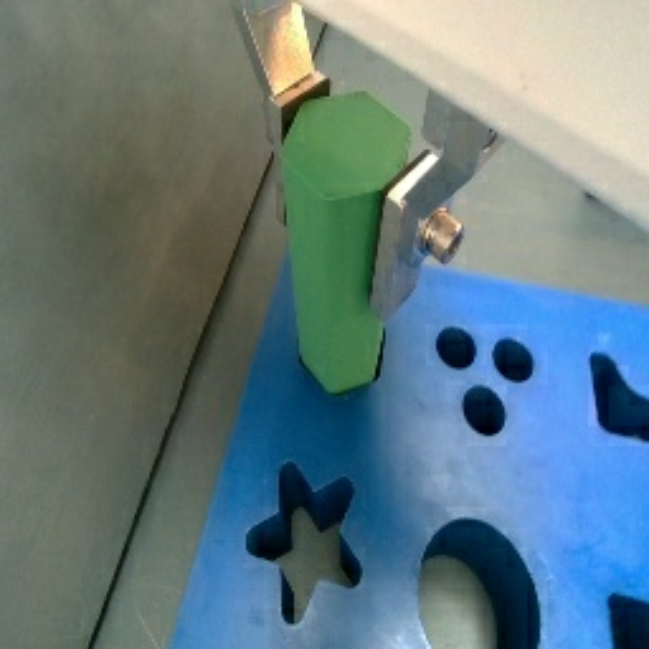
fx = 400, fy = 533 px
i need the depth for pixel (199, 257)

About 272mm

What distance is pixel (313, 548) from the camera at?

About 203mm

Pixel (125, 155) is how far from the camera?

About 246mm

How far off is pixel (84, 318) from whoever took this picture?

About 212mm

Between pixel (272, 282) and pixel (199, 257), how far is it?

About 52mm

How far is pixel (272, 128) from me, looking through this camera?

About 135mm

